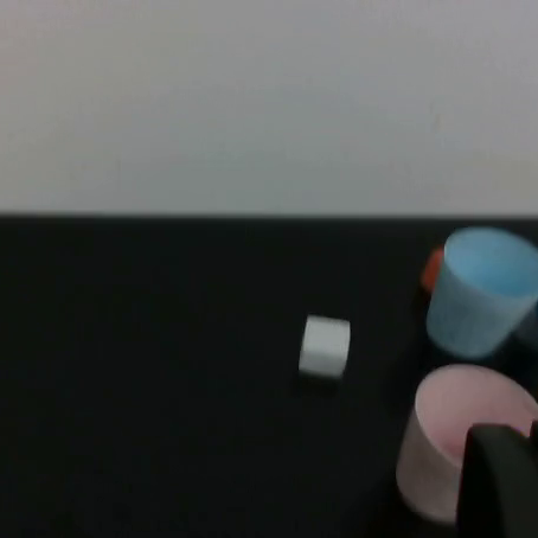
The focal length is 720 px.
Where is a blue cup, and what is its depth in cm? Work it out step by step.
Pixel: (494, 277)
Edge pixels: (473, 358), (506, 231)
Apparent size = sqrt((506 - 473)**2 + (358 - 231)**2) = 131 px
Actual size ~ 10.2 cm
Depth = focal length * actual size / apparent size = 720 * 10.2 / 131 = 56.1 cm
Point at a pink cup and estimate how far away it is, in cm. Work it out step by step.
Pixel: (460, 396)
Edge pixels: (401, 494), (503, 375)
Apparent size = sqrt((503 - 401)**2 + (494 - 375)**2) = 157 px
Actual size ~ 10.1 cm
Depth = focal length * actual size / apparent size = 720 * 10.1 / 157 = 46.3 cm
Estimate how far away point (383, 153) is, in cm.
66.0
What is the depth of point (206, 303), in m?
0.595
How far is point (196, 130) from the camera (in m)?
0.618
